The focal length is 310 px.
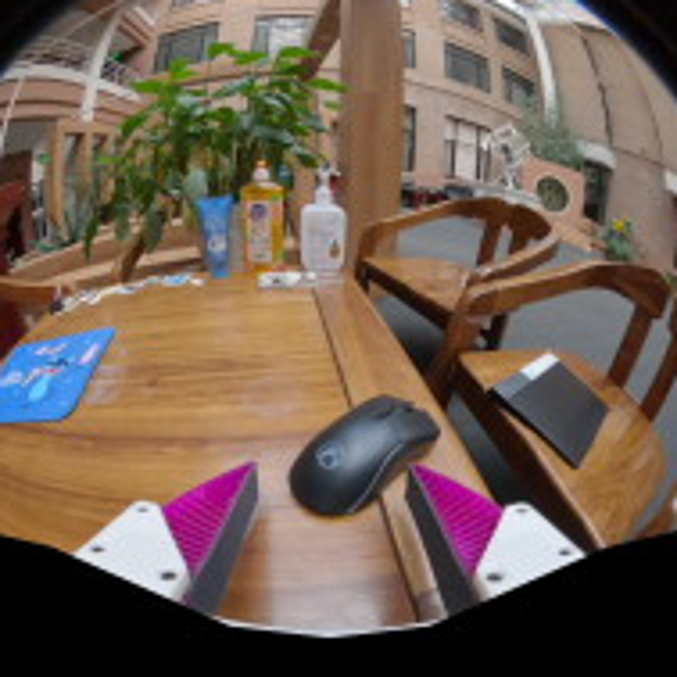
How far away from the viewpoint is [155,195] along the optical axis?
2.908 feet

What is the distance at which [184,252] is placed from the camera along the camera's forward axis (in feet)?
5.368

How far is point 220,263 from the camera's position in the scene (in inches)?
22.44

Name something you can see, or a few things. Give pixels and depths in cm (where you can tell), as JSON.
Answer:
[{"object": "blue mouse mat", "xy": [44, 374]}, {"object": "dark tablet", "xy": [553, 406], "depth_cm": 50.4}, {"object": "round wooden table", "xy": [180, 385], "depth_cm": 29.5}, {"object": "leafy potted plant", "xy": [198, 116], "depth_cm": 73.3}, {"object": "black computer mouse", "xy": [363, 453], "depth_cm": 19.9}]

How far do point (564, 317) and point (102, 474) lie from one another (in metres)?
2.798

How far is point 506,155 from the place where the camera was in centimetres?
461.8

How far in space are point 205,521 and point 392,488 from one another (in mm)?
146

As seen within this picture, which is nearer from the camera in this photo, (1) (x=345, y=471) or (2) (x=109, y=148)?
(1) (x=345, y=471)

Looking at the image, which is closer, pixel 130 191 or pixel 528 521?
pixel 528 521

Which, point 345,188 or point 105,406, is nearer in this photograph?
point 105,406

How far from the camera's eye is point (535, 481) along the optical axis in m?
0.416

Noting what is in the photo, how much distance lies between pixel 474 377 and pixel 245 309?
18.22 inches

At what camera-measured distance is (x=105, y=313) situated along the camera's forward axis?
444mm

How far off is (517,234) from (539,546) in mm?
1354

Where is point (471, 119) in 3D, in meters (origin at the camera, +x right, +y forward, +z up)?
(3.416, 5.966, 5.643)

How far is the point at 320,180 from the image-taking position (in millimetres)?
543

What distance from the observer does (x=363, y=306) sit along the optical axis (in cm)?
47.6

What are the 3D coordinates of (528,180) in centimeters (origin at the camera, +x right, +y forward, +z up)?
(456.4, 574.9, 384.1)
